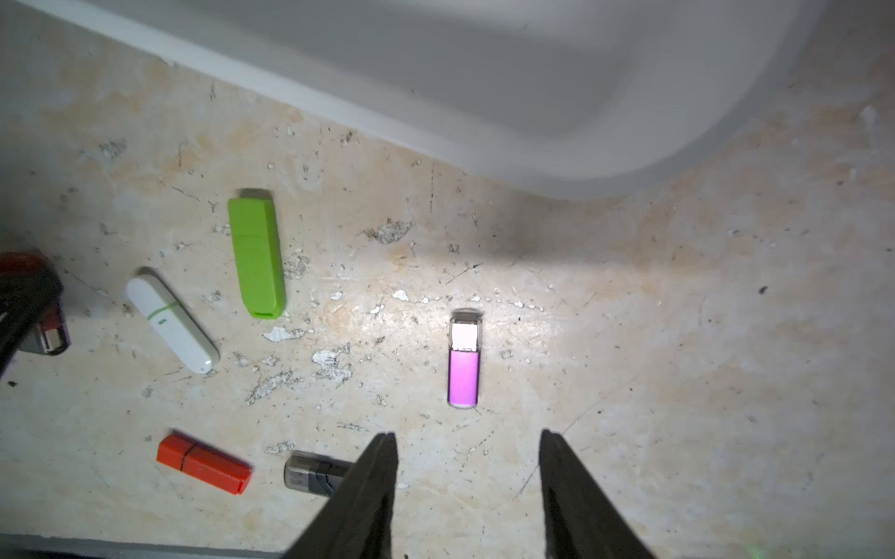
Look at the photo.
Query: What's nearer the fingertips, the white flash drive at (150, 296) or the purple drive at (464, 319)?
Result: The purple drive.
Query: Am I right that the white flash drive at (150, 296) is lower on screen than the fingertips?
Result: No.
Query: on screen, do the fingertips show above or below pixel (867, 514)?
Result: Above.
